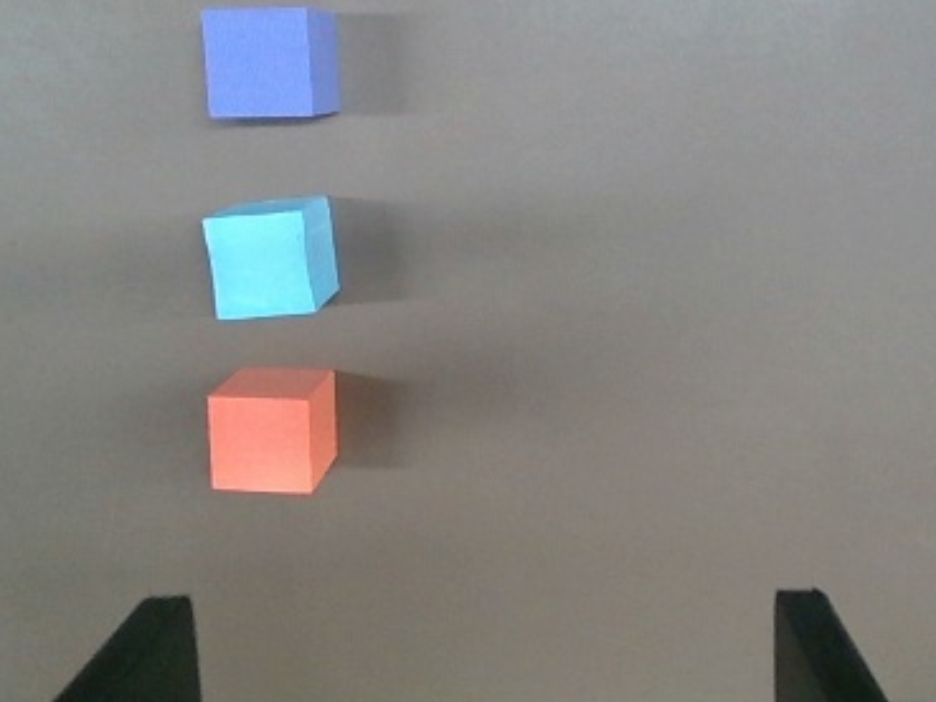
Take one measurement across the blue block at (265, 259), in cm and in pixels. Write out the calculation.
True span ≈ 7.1 cm
Opposite edges: (213, 265), (334, 252)
Span in the image = √((334 - 213)² + (265 - 252)²) = 122 px
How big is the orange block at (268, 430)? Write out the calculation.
True span ≈ 7.7 cm
Opposite edges: (209, 430), (336, 430)
Span in the image = 336 - 209 = 127 px
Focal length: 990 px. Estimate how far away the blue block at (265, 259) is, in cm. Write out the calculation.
Depth = focal length × true span / span in the image = 990 × 7.1 / 122 = 57.6 cm
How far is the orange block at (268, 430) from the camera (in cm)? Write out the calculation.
Depth = focal length × true span / span in the image = 990 × 7.7 / 127 = 60.0 cm
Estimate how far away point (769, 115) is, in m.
0.599
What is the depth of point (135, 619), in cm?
15.5
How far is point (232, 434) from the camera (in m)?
0.594
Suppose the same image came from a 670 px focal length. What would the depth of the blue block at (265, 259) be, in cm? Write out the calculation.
Depth = focal length × true span / span in the image = 670 × 7.1 / 122 = 39.0 cm
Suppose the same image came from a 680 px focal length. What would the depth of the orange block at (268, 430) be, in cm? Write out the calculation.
Depth = focal length × true span / span in the image = 680 × 7.7 / 127 = 41.2 cm
